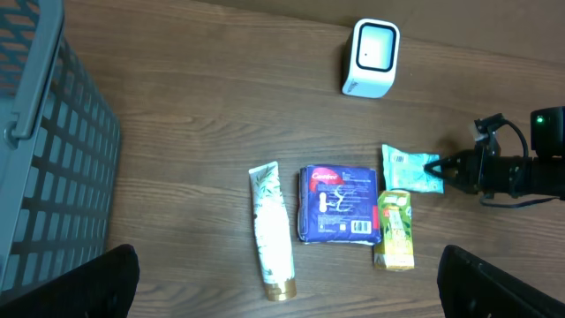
Relative to the camera, the tissue pack near (338, 210) sits at a depth of eighteen inches.
Distance from the fingertips to the tube: fourteen inches.
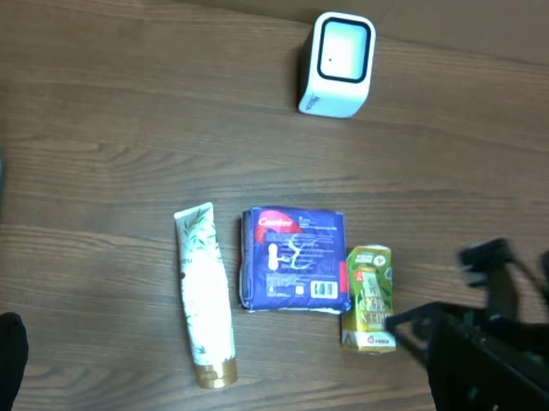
Relative to the camera, the tube sits at a depth of eighteen inches.
